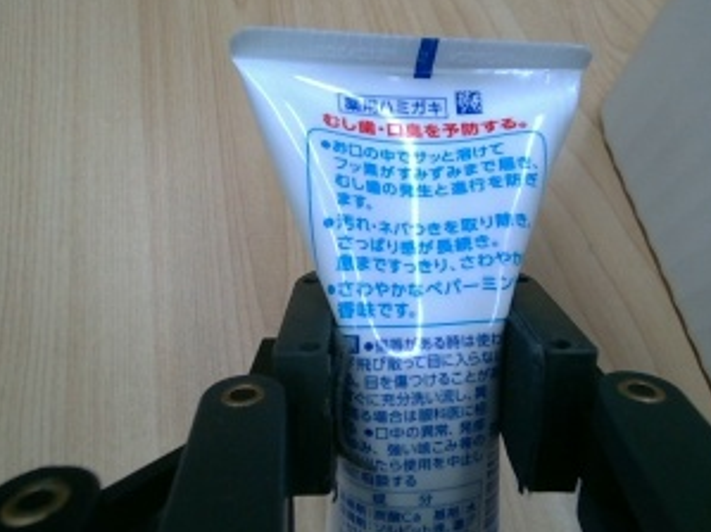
Guess how far the spot at x=438, y=293 is from the lens. Report lengths in cm.
Approximately 8.0 centimetres.
How far does the camera sit from the white tube at pixel x=414, y=200, in cm?
Approximately 7.8 centimetres.
Estimate how far from the lens the spot at x=491, y=193 is. Report lengths in cm.
Approximately 7.9 centimetres.
The spot at x=150, y=440 is how far from the camera, in cm?
Approximately 15.5 centimetres.
Tell me the distance between the white tube at pixel x=414, y=200 and the spot at x=438, y=293. Report lengths in cm.
Approximately 1.5 centimetres.
What's the distance to the spot at x=374, y=60 from the camera position, in cm?
Approximately 7.6 centimetres.
